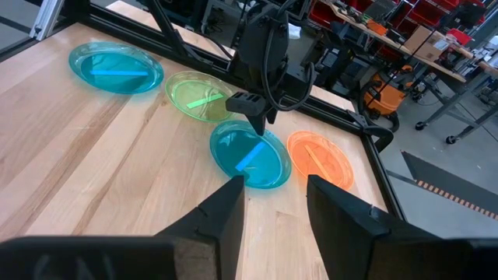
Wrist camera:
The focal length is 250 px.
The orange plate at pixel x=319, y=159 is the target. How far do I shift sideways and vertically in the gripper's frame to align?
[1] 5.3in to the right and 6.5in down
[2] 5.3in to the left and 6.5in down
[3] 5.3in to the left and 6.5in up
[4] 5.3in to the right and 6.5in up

1

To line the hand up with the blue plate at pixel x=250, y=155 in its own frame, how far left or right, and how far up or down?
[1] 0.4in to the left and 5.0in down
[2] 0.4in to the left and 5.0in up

1

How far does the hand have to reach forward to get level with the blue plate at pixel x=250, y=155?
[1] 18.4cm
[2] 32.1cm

2

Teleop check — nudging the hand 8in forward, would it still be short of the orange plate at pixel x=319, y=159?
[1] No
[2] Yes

2

